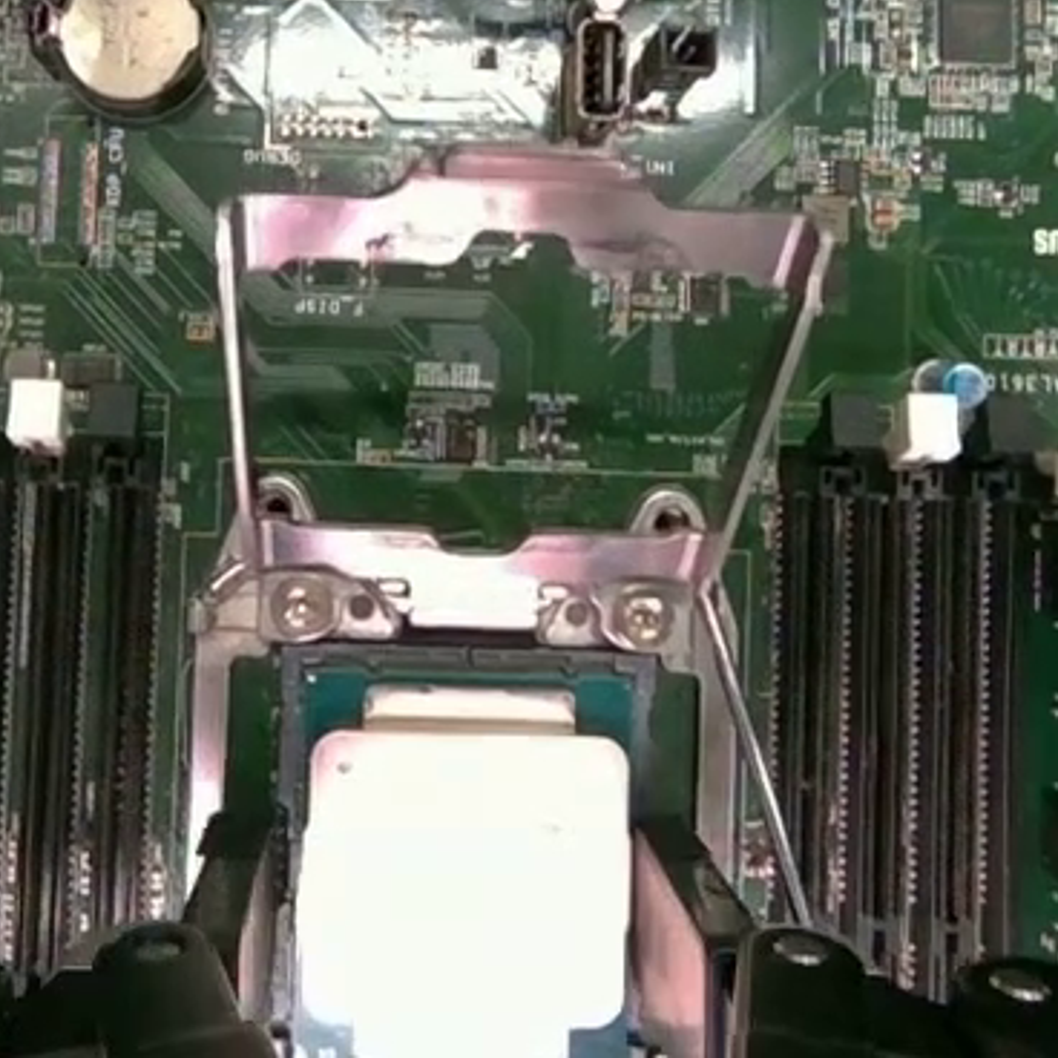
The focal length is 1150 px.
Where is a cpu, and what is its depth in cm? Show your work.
Pixel: (464, 858)
Edges: (294, 872), (631, 872)
Apparent size = 631 − 294 = 337 px
Physical size ≈ 4.4 cm
Distance from the camera = focal length × physical size / apparent size = 1150 × 4.4 / 337 = 15.0 cm
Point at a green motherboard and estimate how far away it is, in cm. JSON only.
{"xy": [967, 168], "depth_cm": 16.5}
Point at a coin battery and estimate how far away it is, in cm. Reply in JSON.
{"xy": [127, 35], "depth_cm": 15.9}
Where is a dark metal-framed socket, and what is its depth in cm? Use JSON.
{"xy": [452, 596], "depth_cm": 15.6}
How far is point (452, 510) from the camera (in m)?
0.161
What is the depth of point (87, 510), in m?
0.157
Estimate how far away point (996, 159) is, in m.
0.165
